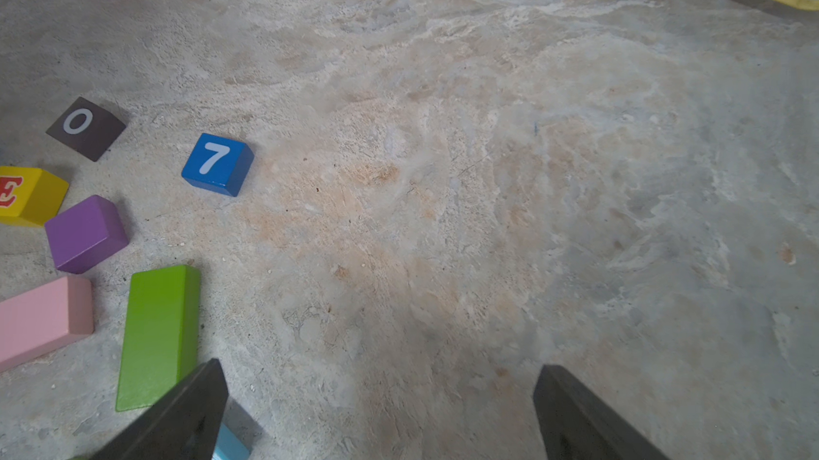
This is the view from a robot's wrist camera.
Q1. lateral offset of the yellow cube near (x=22, y=198) from the gripper fingers?
a: right: 211mm b: left: 211mm
A1. b

Q2. Looking at the image, does the pink block near (x=41, y=319) sit to the right of the end effector?
a: No b: Yes
A2. a

Q3. What is the distance between the camera and the green block near (x=161, y=327)?
a: 341mm b: 709mm c: 1471mm d: 164mm
A3. d

Q4. Given the gripper's current pointing direction, how far ahead of the fingertips is the yellow cube near (x=22, y=198)?
a: 40mm b: 105mm c: 65mm
A4. b

Q5. what's the side-to-side gap from the fingers to the green block near (x=161, y=327)
a: left: 111mm b: right: 111mm
A5. a

Q6. how far ahead along the gripper direction is the pink block near (x=41, y=319)
a: 59mm b: 41mm
A6. a

